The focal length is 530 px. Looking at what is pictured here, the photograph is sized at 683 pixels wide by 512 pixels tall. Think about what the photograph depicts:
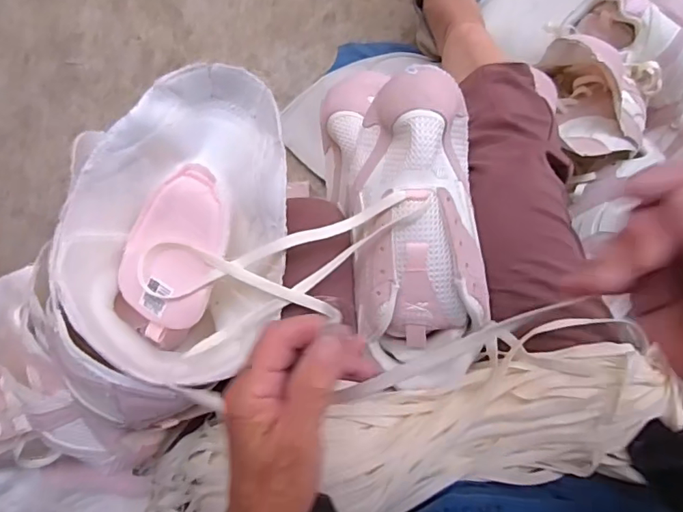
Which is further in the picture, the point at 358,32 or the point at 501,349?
the point at 358,32

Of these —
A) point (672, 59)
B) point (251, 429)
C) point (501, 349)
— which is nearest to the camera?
point (251, 429)

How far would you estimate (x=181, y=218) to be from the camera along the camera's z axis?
0.40 metres

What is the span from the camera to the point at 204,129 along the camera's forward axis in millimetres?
395

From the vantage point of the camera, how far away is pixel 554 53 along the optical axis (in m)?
0.59

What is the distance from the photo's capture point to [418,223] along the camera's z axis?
0.39m

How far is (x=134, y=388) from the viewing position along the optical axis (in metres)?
0.36

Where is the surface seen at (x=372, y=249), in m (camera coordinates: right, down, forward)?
(0.024, -0.005, 0.405)

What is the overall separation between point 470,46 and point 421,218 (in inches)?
13.38

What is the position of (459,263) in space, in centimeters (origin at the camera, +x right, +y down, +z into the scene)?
(8.8, 0.6, 39.5)

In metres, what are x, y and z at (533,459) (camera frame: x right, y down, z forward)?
(0.147, 0.156, 0.404)

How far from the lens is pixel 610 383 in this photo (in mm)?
394

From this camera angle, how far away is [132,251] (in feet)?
1.37

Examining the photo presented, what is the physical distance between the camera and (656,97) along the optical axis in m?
0.67

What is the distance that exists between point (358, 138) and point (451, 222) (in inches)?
4.24

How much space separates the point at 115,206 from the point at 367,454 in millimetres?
268

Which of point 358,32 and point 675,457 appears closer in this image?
point 675,457

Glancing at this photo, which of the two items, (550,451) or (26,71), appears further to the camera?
(26,71)

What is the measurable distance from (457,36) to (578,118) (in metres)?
0.18

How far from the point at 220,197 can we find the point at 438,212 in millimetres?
163

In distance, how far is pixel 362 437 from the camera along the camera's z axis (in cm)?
40.2

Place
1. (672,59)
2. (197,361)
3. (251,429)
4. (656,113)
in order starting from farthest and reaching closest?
1. (656,113)
2. (672,59)
3. (197,361)
4. (251,429)

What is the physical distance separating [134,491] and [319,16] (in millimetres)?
694
